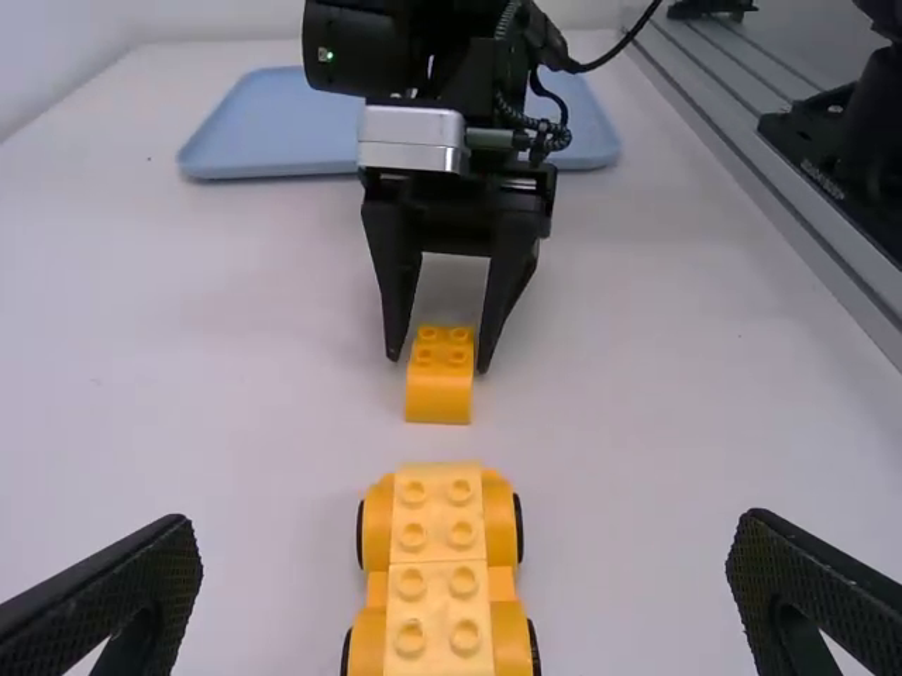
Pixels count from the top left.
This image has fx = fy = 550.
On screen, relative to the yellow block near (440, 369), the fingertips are lower.
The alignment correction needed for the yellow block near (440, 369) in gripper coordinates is 1.1cm left and 5.4cm down.
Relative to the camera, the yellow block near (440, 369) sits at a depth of 26.2cm.
